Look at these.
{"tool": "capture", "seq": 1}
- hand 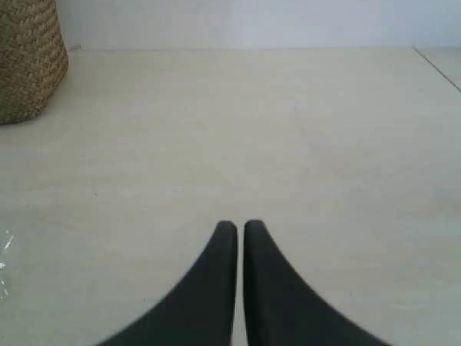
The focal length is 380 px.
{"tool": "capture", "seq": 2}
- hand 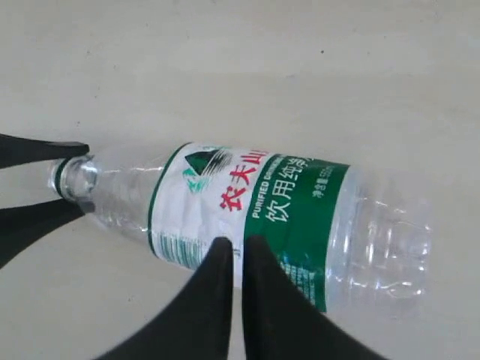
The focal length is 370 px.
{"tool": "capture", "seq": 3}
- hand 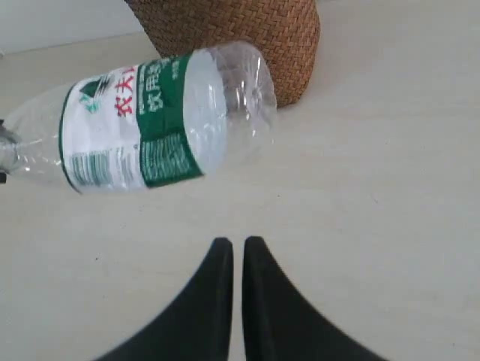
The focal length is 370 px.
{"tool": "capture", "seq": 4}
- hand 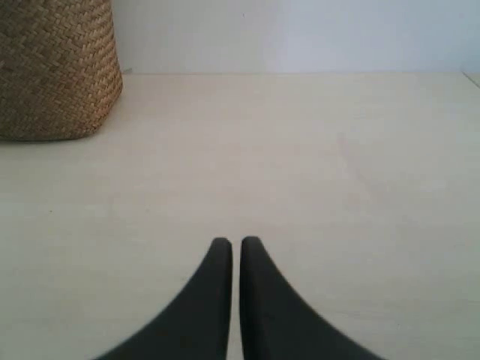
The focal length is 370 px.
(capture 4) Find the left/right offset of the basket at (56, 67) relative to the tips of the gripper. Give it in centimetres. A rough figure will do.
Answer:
21 to the left
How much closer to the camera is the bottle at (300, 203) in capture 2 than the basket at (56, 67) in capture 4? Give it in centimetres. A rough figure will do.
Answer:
28
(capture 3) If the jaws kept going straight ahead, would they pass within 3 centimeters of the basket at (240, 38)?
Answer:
Nope
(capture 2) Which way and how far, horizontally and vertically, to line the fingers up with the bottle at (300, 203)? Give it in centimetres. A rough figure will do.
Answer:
3 to the right / 0 up
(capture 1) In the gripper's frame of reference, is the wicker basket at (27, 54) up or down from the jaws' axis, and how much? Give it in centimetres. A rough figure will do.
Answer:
2 up
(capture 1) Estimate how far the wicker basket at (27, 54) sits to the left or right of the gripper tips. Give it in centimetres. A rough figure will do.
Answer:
24 to the left
